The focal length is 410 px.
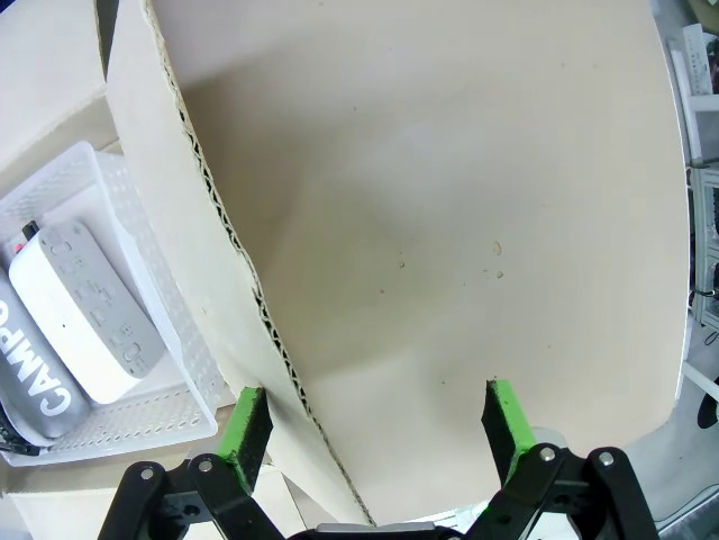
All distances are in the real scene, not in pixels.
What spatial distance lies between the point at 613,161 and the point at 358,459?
0.35 metres

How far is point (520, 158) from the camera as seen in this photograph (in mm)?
287

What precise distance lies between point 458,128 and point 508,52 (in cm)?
7.6

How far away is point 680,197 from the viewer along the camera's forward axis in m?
0.30

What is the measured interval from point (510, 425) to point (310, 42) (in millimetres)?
274

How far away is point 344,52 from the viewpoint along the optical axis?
0.26 m

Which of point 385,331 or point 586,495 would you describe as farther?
point 385,331

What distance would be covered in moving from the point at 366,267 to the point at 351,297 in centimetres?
2.7

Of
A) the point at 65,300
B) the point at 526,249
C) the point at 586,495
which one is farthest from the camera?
the point at 526,249

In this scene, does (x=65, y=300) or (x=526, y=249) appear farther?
(x=526, y=249)

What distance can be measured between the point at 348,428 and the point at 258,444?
0.24 metres

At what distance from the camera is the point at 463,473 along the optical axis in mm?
373

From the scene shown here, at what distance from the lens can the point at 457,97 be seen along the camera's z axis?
27.4cm

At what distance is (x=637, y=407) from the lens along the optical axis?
361mm

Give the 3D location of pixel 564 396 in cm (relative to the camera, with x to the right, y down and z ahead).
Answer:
(19.8, 11.3, 35.0)

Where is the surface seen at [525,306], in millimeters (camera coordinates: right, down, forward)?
(138, 23, 322)

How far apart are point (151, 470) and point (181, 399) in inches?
10.36

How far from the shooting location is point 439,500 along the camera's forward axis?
15.11 inches

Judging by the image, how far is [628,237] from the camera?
0.31m

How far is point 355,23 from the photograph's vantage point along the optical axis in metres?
0.26

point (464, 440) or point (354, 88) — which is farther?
point (464, 440)

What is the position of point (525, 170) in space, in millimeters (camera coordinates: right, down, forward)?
(128, -84, 290)

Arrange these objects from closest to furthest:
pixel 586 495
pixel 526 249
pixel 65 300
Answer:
pixel 586 495 → pixel 65 300 → pixel 526 249
